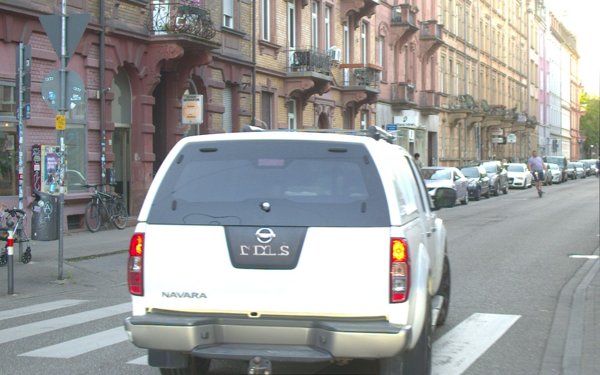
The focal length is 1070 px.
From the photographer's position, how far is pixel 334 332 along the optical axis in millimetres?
6110

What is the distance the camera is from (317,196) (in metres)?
6.21

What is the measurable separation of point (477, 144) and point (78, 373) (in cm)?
6247

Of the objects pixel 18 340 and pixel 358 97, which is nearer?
pixel 18 340

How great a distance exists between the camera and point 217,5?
29561mm

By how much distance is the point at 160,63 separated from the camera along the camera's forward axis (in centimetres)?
2599

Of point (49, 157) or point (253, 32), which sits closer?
point (49, 157)

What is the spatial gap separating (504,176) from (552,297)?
3649cm

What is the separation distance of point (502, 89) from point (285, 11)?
44.8m

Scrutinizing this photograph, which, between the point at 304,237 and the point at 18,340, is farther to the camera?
the point at 18,340

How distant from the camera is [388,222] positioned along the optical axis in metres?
6.07

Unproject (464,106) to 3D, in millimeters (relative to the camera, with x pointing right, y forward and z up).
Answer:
(9889, 63439, 4569)

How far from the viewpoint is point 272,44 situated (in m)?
33.6

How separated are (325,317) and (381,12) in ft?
125

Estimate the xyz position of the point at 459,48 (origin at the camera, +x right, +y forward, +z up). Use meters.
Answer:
(9.42, 62.36, 7.81)

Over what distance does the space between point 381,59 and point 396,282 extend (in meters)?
37.1

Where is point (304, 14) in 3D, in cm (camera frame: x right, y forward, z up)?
(23, 3716, 583)

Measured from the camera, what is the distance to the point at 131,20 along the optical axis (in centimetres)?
2475

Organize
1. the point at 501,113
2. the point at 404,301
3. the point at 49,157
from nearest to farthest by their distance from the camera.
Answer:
the point at 404,301 < the point at 49,157 < the point at 501,113

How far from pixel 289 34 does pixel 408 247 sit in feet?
97.4

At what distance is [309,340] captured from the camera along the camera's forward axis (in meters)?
6.15

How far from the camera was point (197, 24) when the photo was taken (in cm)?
2716

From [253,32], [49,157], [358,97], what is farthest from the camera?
[358,97]
